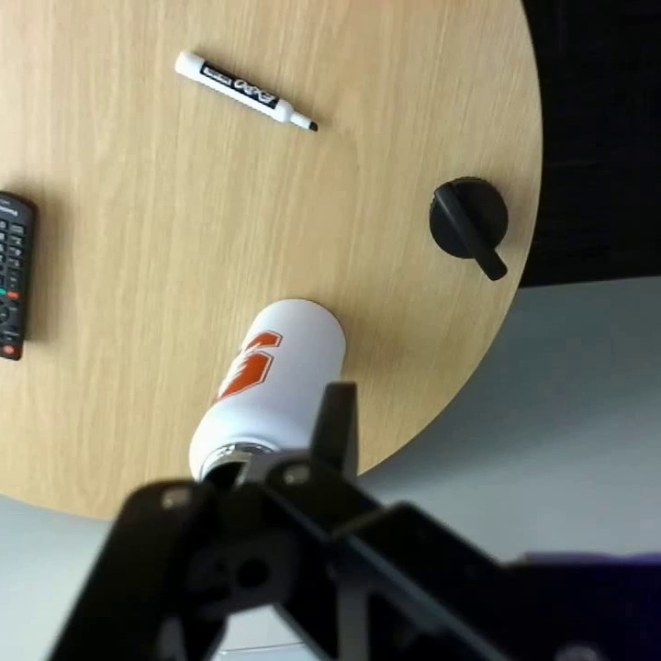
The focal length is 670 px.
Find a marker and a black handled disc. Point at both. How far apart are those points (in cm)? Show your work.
Marker: pixel (240, 88), depth ≈ 54.7 cm
Black handled disc: pixel (468, 220), depth ≈ 55.0 cm
Difference in the image plane ≈ 21.4 cm
Depth difference = 55.0 - 54.7 = 0.3 cm
Total distance = √(difference in the image plane² + depth difference²) = √(21.4² + 0.3²) = 21.4 cm
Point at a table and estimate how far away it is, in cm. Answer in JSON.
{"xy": [121, 138], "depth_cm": 57.0}
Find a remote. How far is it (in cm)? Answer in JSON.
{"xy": [2, 267], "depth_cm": 59.3}
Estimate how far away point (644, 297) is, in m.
1.211
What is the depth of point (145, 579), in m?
0.090
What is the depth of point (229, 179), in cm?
58.7
